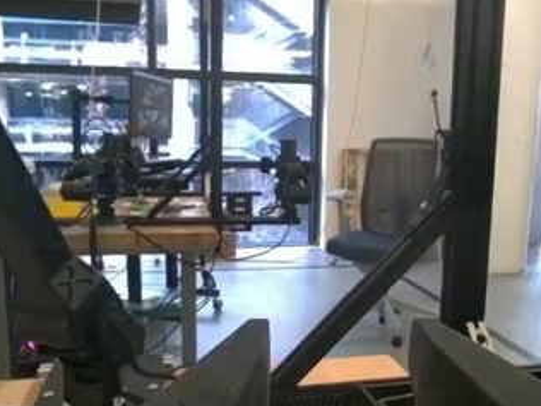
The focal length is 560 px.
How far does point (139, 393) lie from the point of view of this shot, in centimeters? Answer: roughly 51 cm
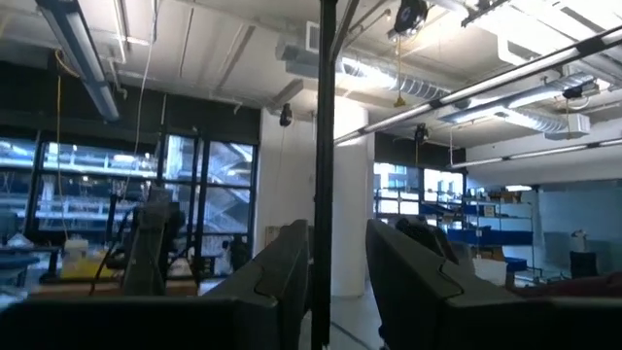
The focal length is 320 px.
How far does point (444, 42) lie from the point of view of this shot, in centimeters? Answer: roughly 315 cm
